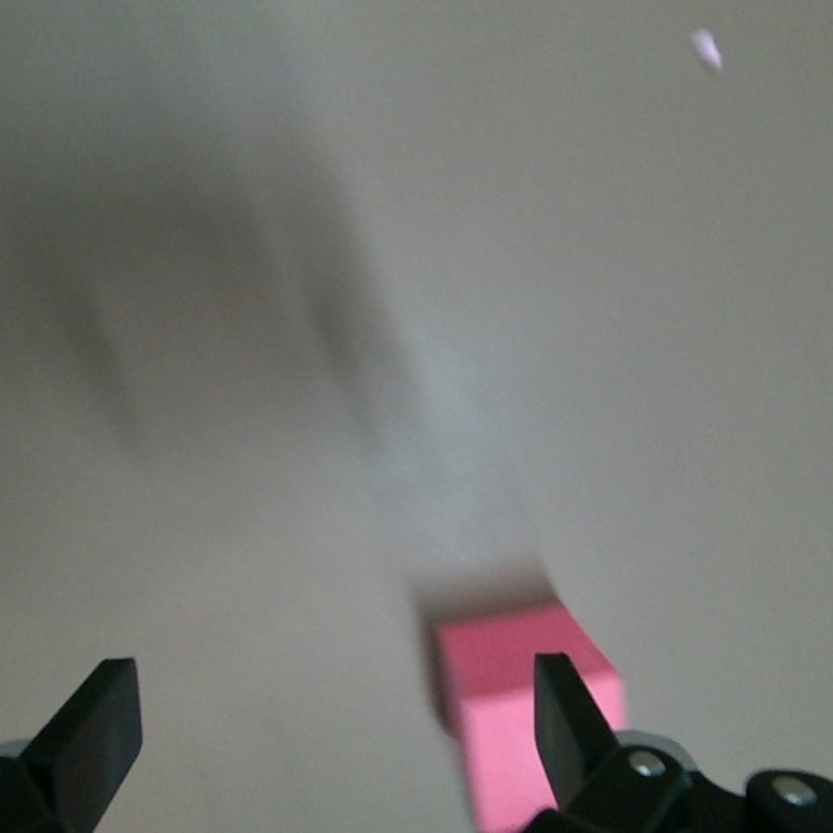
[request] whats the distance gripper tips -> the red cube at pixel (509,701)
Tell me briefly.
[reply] Measured from the fingertips, the red cube at pixel (509,701) is 11.6 cm away.
